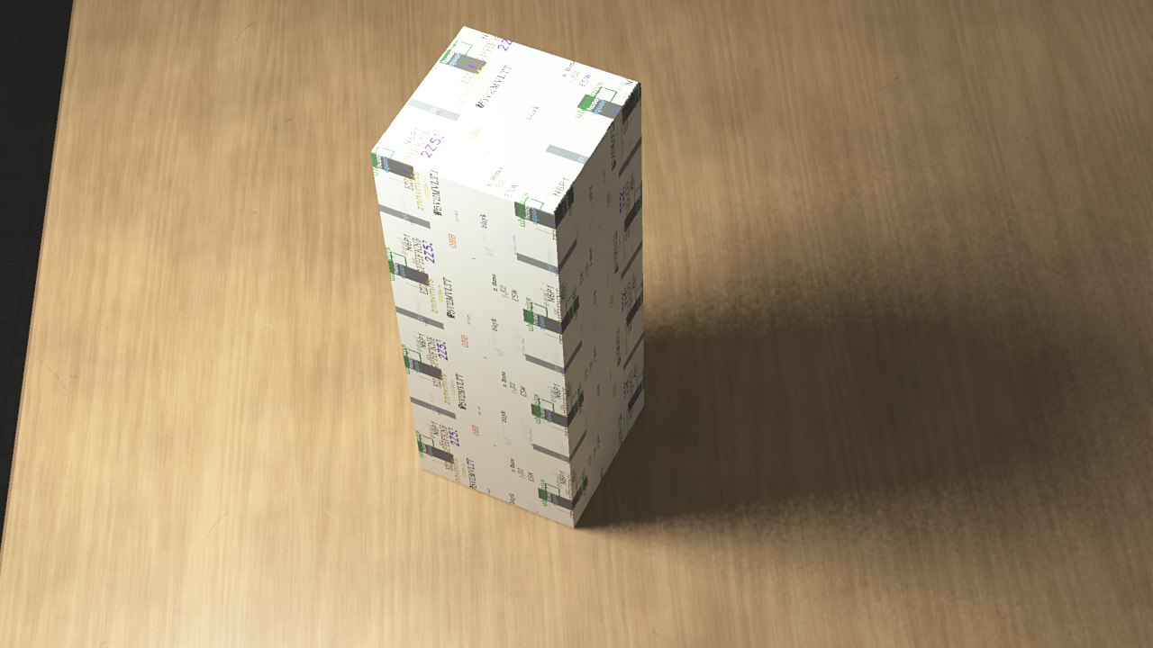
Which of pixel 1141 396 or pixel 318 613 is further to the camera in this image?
pixel 1141 396

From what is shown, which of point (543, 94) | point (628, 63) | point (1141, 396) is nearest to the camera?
point (543, 94)

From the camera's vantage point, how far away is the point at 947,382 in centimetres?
86.2

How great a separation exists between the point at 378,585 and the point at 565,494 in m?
0.083

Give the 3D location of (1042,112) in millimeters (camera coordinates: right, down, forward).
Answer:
(220, -100, 959)

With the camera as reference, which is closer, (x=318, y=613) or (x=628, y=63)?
(x=318, y=613)

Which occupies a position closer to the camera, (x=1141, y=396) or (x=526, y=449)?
(x=526, y=449)

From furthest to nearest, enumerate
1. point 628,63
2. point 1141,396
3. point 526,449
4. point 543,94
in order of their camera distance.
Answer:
point 628,63
point 1141,396
point 526,449
point 543,94

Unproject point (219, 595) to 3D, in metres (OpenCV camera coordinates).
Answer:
(-0.142, 0.108, 0.808)

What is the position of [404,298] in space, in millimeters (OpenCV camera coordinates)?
(-63, -9, 752)

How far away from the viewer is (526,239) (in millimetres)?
690

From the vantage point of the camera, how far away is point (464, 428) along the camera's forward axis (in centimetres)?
80.3

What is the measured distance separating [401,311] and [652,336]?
6.21 inches

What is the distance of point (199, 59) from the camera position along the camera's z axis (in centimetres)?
99.9

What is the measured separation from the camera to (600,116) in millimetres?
700

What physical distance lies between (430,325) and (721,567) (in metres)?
0.156

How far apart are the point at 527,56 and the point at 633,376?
0.541ft

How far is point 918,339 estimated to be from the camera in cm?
87.7

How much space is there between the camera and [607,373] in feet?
2.599

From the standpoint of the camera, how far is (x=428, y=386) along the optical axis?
0.791 metres

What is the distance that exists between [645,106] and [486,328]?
0.259 metres

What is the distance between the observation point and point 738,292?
0.896 metres

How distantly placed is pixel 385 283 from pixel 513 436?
14.6cm
